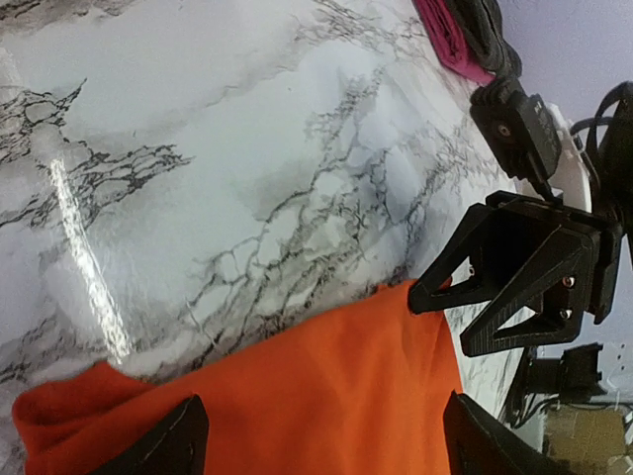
With x increasing rightward, is the step dx from the image centre to the dark grey cloth at 478,17 positive? Yes
To set a sponge in the opposite half of the image from the part of the dark grey cloth at 478,17, should the robot put it in the right or left half? Left
